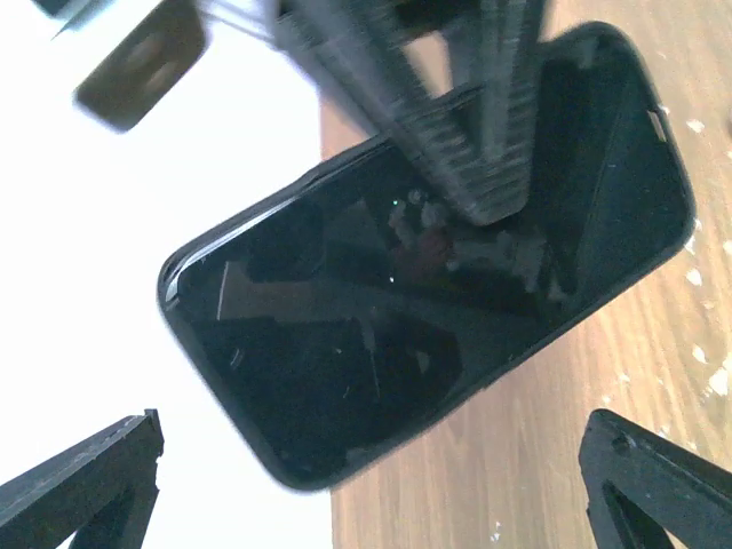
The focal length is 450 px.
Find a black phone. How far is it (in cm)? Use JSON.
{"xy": [344, 311], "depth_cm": 11.7}
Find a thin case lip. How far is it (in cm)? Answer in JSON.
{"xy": [361, 151], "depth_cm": 11.7}
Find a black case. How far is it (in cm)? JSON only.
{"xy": [603, 136], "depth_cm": 12.9}
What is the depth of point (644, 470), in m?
0.072
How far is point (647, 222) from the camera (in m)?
0.133
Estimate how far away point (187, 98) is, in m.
0.617
